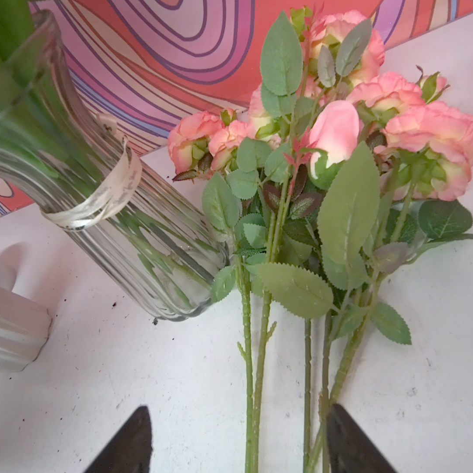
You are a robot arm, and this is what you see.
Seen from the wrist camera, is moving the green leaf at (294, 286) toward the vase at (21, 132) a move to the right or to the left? left
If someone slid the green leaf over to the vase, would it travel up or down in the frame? up
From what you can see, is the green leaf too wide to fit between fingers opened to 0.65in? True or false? true
